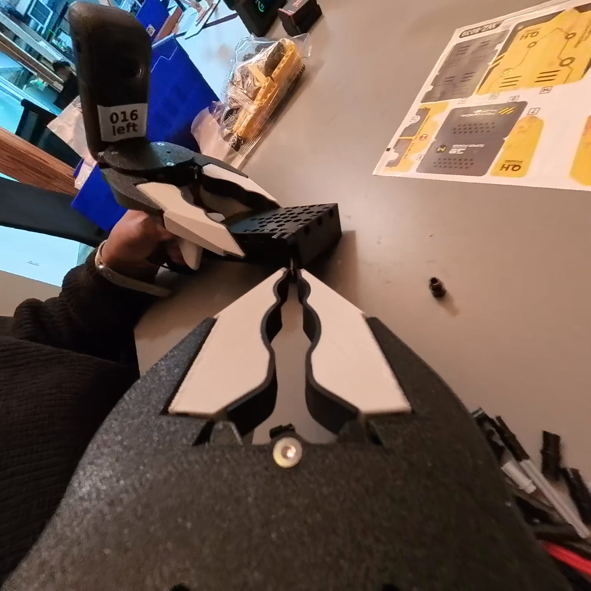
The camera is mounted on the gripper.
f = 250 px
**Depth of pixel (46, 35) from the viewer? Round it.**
427 cm

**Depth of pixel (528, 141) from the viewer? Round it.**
14 cm

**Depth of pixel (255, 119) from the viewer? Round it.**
31 cm

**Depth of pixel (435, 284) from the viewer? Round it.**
13 cm

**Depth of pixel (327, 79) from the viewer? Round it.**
27 cm

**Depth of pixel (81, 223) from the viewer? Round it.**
103 cm

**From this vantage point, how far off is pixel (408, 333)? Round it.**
14 cm

